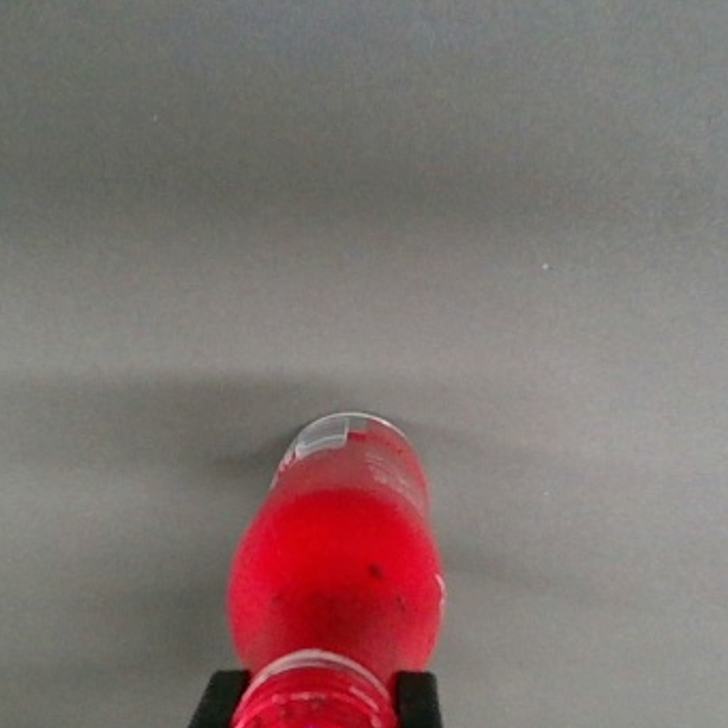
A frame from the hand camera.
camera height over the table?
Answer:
The camera is at 29.0 centimeters.
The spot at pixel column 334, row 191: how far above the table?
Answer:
Its height is 0.0 centimeters.
